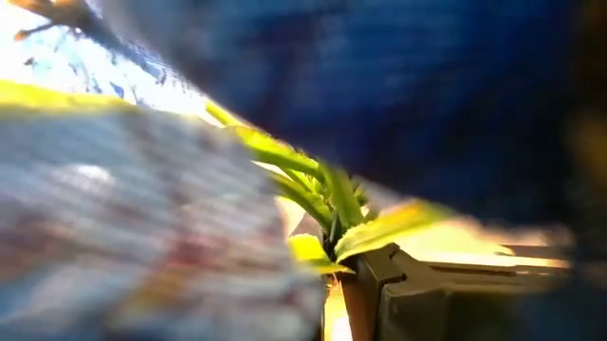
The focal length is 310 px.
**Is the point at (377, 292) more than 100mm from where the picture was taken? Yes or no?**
no

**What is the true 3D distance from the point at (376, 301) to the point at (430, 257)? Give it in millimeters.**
The distance is about 334mm.

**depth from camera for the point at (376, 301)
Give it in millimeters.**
Approximately 63mm.

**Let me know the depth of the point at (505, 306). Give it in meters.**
The point at (505, 306) sits about 0.035m away.

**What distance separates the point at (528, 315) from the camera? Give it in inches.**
I'd estimate 1.4in.

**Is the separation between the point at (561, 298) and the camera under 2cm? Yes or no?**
no

